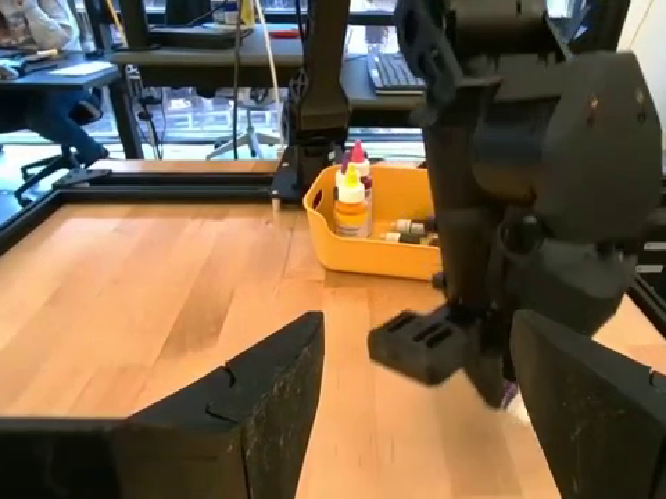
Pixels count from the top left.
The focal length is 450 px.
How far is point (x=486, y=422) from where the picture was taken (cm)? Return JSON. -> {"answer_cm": 33.5}
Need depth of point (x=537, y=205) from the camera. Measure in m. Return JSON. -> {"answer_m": 0.198}
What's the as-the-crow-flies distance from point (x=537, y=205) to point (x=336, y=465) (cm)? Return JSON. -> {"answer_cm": 22.2}
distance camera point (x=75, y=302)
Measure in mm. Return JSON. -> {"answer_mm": 467}
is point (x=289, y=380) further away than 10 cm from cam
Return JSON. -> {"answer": false}
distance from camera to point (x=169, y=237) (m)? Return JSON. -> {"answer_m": 0.578}
